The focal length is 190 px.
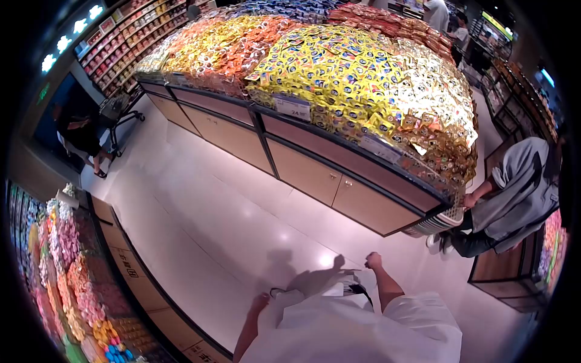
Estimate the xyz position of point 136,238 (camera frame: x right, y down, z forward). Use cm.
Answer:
(-161.0, 55.2, 141.1)

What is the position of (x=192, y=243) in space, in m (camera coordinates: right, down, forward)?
(-0.833, 0.499, 1.397)

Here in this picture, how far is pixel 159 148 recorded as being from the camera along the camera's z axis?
1.812 m

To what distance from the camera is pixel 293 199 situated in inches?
58.99

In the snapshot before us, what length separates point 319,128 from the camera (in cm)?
70.9

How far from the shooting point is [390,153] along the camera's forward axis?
0.572m

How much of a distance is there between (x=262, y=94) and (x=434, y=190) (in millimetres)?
813

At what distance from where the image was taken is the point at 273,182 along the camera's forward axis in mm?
1532

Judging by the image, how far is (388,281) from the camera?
41.7 centimetres

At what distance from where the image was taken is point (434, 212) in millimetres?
679

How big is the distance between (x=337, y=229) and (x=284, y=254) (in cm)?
43.7

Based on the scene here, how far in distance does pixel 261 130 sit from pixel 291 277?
1020 millimetres

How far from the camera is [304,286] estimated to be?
42.98 inches

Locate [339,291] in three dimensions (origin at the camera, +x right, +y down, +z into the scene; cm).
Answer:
(13.5, 28.0, 42.6)

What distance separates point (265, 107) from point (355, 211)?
880mm

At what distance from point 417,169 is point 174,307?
1.890 metres

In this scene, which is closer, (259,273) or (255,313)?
(255,313)

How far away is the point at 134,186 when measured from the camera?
161.1 centimetres

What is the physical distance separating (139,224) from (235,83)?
5.729ft
